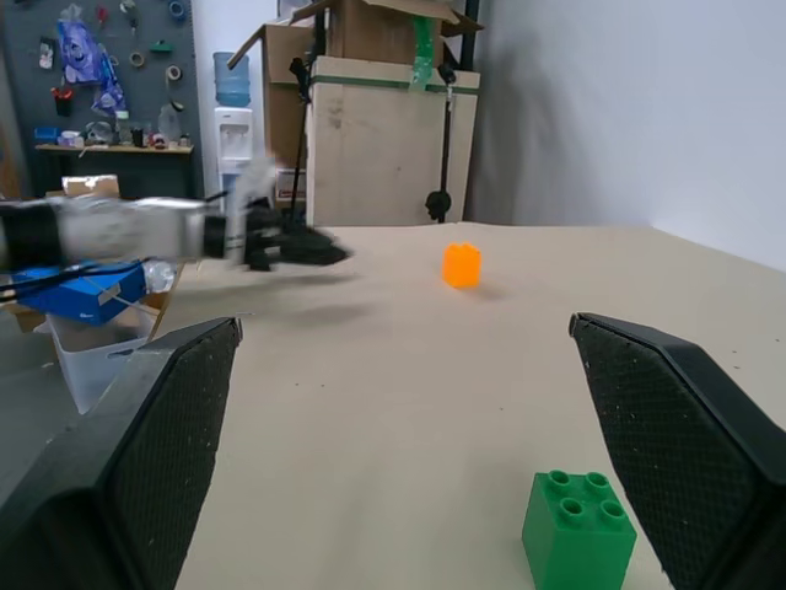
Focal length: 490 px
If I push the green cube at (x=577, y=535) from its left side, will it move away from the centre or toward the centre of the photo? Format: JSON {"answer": "away from the centre"}
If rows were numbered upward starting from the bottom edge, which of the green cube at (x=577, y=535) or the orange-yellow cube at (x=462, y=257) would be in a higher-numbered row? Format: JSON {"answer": "the orange-yellow cube"}
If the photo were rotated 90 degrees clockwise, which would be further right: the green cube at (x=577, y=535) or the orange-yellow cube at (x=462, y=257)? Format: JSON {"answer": "the orange-yellow cube"}
